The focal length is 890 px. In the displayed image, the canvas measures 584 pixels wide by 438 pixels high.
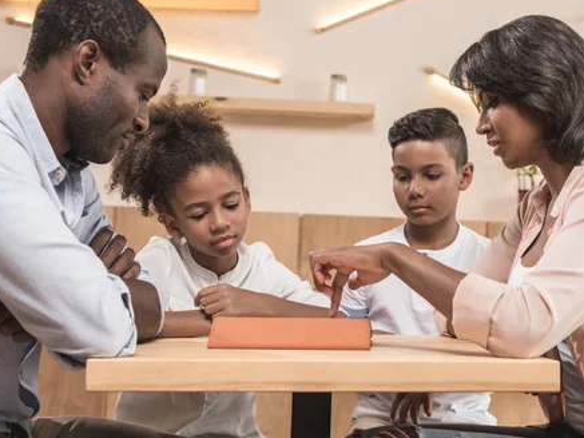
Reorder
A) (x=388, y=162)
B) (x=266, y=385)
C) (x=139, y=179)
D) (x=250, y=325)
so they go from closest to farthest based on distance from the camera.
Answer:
(x=266, y=385), (x=250, y=325), (x=139, y=179), (x=388, y=162)

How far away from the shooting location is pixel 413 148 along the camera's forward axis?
106 inches

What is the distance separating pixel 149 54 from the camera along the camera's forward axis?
152cm

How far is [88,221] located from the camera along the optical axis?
1.77m

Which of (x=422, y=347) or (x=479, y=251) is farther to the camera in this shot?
(x=479, y=251)

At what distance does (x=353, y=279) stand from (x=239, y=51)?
2.86 meters

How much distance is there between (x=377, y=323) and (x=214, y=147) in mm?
755

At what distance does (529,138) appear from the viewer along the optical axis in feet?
5.34

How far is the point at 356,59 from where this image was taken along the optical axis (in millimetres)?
4374

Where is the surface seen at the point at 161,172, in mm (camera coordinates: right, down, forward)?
(-330, -116, 2248)

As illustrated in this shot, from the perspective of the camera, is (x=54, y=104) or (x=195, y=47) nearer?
(x=54, y=104)

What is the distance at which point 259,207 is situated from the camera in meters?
4.32

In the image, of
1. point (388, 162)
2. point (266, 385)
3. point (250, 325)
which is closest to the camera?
point (266, 385)

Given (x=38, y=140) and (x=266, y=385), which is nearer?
(x=266, y=385)

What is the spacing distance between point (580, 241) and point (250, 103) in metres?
2.98

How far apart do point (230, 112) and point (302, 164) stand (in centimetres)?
43

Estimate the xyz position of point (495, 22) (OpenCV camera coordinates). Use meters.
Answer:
(1.00, -0.97, 4.34)

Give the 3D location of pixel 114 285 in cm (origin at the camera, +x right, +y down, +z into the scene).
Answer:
(-26, 10, 133)

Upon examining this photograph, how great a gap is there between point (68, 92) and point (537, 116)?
0.83 metres

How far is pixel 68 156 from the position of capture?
1.60 m

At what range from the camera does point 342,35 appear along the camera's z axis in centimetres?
438

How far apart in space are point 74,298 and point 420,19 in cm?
346

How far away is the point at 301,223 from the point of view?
3905mm
